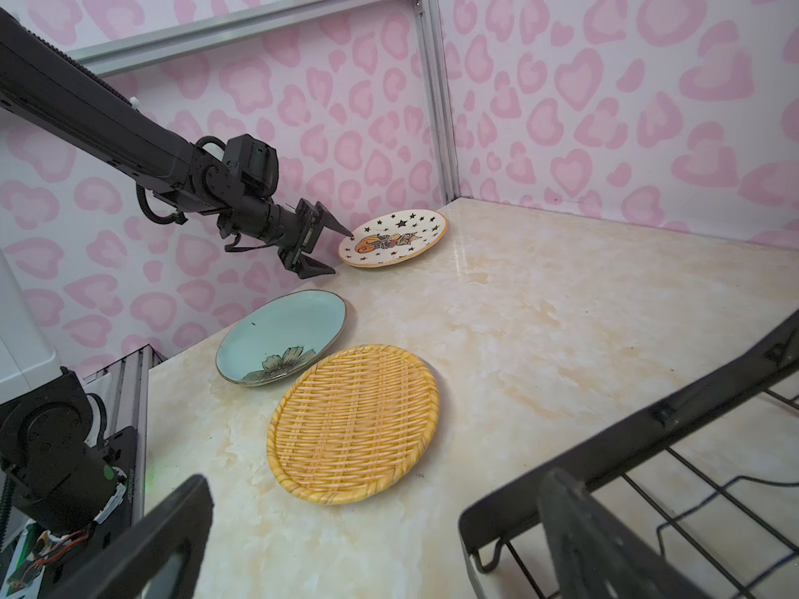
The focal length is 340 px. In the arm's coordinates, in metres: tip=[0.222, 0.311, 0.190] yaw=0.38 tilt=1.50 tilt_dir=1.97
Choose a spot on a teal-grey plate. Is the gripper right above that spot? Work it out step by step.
Teal-grey plate: at (286, 333)
Going straight down, the gripper lands: below the picture
Gap right in the picture ≈ -0.178 m
Gap up in the picture ≈ 0.358 m
Picture right, in the arm's axes = (cos(yaw), sin(yaw)) = (cos(0.38), sin(0.38)) = (0.929, 0.371)
Picture up, in the arm's axes = (-sin(yaw), cos(yaw)) = (-0.371, 0.929)
Move = gap right * picture right + gap up * picture up = -0.178 * (0.929, 0.371) + 0.358 * (-0.371, 0.929) = (-0.298, 0.267) m
New position = tip + move = (0.222, 0.311) + (-0.298, 0.267) = (-0.076, 0.578) m
Distance to move = sqrt((-0.298)^2 + 0.267^2) = 0.400 m
Lined up (within 0.02 m)? 0.400 >= 0.02, so no
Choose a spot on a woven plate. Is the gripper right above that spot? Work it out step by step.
Woven plate: at (356, 415)
Going straight down, the gripper lands: below the picture
Gap right in the picture ≈ -0.063 m
Gap up in the picture ≈ 0.189 m
Picture right, in the arm's axes = (cos(yaw), sin(yaw)) = (cos(0.38), sin(0.38)) = (0.929, 0.371)
Picture up, in the arm's axes = (-sin(yaw), cos(yaw)) = (-0.371, 0.929)
Move = gap right * picture right + gap up * picture up = -0.063 * (0.929, 0.371) + 0.189 * (-0.371, 0.929) = (-0.129, 0.152) m
New position = tip + move = (0.222, 0.311) + (-0.129, 0.152) = (0.093, 0.463) m
Distance to move = sqrt((-0.129)^2 + 0.152^2) = 0.199 m
Lined up (within 0.02 m)? 0.199 >= 0.02, so no
